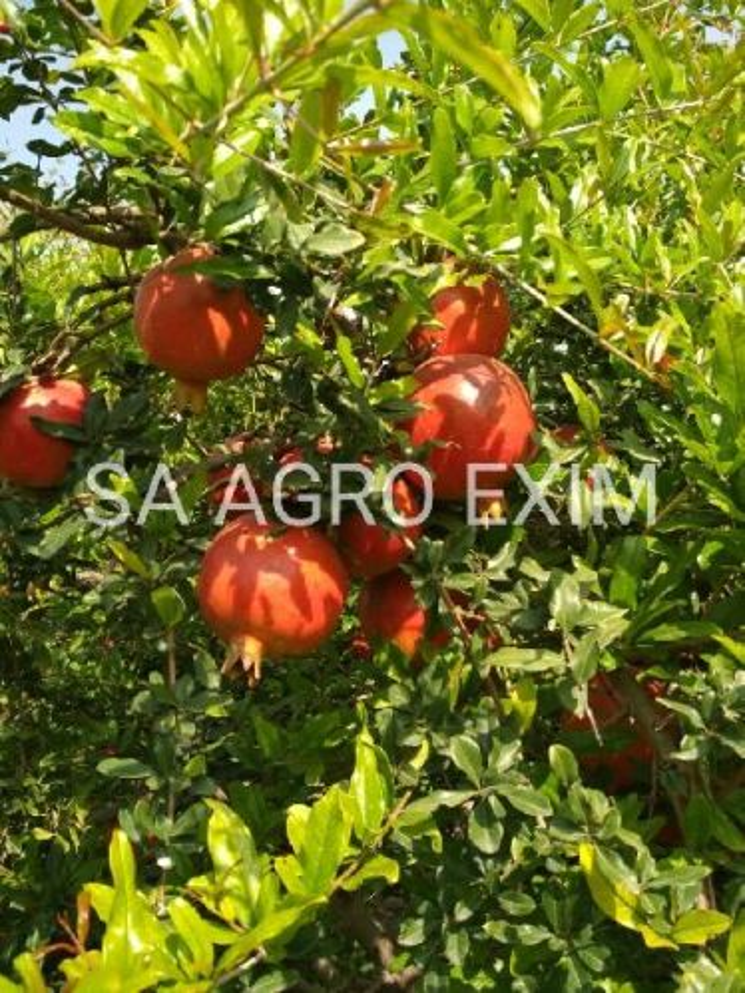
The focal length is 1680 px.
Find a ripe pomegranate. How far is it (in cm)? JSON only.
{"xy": [269, 592], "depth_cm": 94.3}
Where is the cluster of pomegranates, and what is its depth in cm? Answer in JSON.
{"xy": [319, 564], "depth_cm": 96.5}
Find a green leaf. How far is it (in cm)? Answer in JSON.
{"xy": [132, 926], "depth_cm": 80.0}
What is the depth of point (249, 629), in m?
0.955
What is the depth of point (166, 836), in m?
1.010
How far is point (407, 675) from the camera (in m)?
1.066
